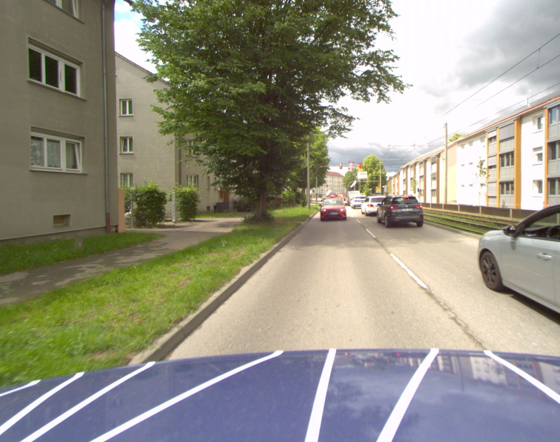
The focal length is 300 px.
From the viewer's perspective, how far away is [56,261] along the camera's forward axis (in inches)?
319

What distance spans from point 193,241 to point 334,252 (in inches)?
211

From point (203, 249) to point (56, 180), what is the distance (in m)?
5.68

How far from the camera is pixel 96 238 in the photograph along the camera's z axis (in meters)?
12.4

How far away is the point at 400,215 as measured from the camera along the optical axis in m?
12.7

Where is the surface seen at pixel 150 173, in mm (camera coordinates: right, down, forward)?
(-8678, -3380, 22843)

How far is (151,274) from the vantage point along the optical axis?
21.2 feet

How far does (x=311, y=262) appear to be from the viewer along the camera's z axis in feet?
25.7

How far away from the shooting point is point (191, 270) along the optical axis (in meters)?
6.94

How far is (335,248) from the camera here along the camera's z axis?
10.2m

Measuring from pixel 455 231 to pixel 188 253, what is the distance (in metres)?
11.1

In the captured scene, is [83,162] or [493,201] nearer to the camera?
[83,162]

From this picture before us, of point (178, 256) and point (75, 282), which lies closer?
point (75, 282)

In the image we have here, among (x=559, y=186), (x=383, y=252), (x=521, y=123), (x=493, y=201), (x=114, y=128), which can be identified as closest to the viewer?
(x=383, y=252)

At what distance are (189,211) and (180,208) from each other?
529mm

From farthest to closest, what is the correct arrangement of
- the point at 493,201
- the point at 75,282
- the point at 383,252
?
the point at 493,201 > the point at 383,252 > the point at 75,282

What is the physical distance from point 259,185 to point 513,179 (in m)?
24.2

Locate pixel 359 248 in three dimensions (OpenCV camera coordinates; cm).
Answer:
(275, 90, 993)

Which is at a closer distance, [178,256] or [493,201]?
[178,256]

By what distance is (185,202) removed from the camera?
1856 cm

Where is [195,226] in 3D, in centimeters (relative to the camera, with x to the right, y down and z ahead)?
(-430, 23, 1736)

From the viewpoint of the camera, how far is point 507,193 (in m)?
25.1

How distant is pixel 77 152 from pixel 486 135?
114 feet
